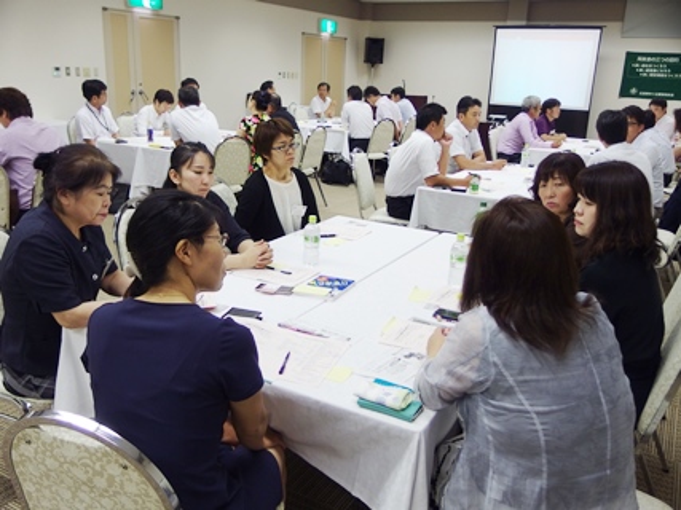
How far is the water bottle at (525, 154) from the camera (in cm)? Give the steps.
Endpoints: (527, 144), (524, 166)
True span ≈ 19.9 cm
Apparent span = √((527 - 524)² + (166 - 144)²) = 22 px
Focal length ≈ 630 px
Distance = focal length · true span / apparent span = 630 · 19.9 / 22 = 569.9 cm
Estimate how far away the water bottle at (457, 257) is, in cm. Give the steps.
Endpoints: (462, 233), (452, 287)
True span ≈ 20.8 cm
Apparent span = √((462 - 452)² + (287 - 233)²) = 55 px
Distance = focal length · true span / apparent span = 630 · 20.8 / 55 = 238.3 cm
